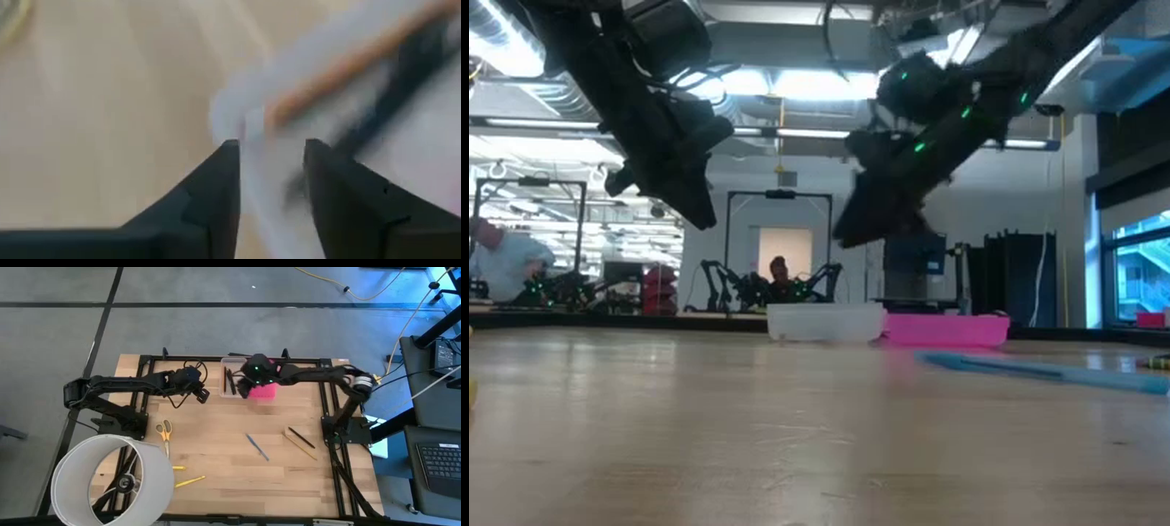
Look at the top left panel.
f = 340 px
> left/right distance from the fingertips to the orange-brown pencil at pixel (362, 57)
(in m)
0.071 meters right.
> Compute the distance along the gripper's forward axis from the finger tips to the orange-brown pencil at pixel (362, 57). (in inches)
5.4 inches.
